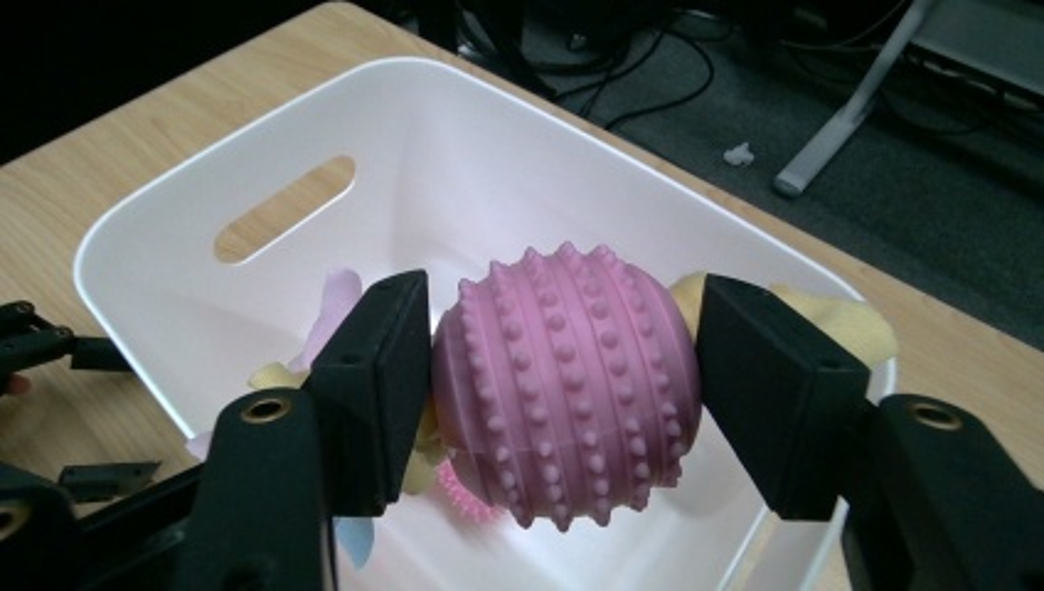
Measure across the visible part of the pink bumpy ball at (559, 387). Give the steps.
Physical size ≈ 4.8 cm
Endpoints: (436, 408), (696, 365)
Size in the image = √((696 − 436)² + (408 − 365)²) = 264 px
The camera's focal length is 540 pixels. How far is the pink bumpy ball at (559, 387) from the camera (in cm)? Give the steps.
Distance from the camera = focal length × physical size / size in the image = 540 × 4.8 / 264 = 9.8 cm
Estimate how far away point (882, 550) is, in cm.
6.5
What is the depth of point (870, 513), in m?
0.068
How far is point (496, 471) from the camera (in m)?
0.094
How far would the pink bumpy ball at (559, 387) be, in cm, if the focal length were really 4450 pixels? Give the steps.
Distance from the camera = focal length × physical size / size in the image = 4450 × 4.8 / 264 = 80.9 cm
